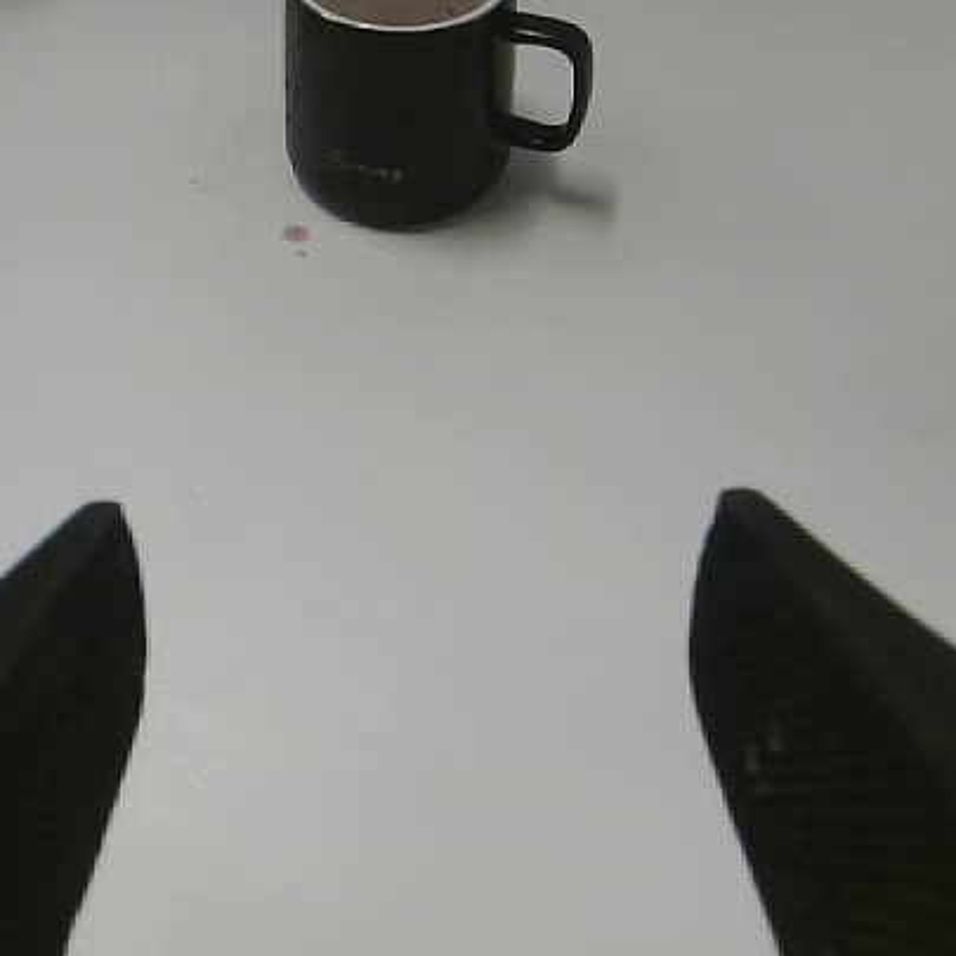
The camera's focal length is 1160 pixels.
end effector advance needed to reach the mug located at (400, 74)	292 millimetres
